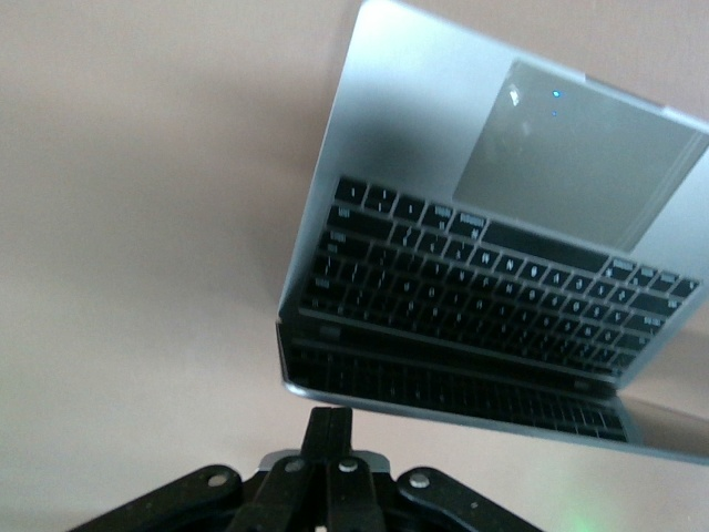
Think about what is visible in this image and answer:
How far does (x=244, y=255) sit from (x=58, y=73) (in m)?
0.139

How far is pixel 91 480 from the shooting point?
1.356 ft

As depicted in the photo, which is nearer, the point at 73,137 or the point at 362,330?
the point at 73,137

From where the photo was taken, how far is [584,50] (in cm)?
22.7

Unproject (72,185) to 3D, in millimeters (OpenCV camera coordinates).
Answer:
(-172, -51, 256)

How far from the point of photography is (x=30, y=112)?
0.232 meters

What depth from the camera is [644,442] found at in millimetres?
320

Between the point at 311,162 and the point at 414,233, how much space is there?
0.079 meters

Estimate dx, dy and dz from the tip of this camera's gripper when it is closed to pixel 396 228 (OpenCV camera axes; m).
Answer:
(0.035, -0.089, 0.110)

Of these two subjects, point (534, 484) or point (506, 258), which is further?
point (534, 484)

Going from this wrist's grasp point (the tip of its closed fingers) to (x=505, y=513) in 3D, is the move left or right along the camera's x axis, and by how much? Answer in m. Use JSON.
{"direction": "right", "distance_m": 0.044}

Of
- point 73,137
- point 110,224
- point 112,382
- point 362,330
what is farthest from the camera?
point 112,382

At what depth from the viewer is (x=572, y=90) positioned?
23.3 cm

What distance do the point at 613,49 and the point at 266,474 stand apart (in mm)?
262

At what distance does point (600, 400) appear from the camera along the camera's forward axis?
35.1cm

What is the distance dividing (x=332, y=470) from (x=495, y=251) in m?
0.209

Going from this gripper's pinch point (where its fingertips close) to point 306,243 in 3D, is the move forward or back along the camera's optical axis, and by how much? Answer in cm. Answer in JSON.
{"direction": "forward", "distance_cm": 11.4}

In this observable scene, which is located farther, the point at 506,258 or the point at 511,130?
the point at 506,258

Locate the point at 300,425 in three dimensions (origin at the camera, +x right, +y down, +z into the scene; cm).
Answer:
(-5.1, 13.7, 38.1)

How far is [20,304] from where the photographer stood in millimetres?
300

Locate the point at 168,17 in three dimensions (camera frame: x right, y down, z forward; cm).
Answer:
(-9.4, -12.6, 21.2)

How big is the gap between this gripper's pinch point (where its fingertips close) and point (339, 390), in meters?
0.102

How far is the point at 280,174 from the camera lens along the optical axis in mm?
257

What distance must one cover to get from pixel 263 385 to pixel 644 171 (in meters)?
0.311

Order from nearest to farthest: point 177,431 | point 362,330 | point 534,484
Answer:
point 362,330, point 177,431, point 534,484

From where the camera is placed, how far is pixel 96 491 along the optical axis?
424 mm

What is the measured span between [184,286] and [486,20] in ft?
0.807
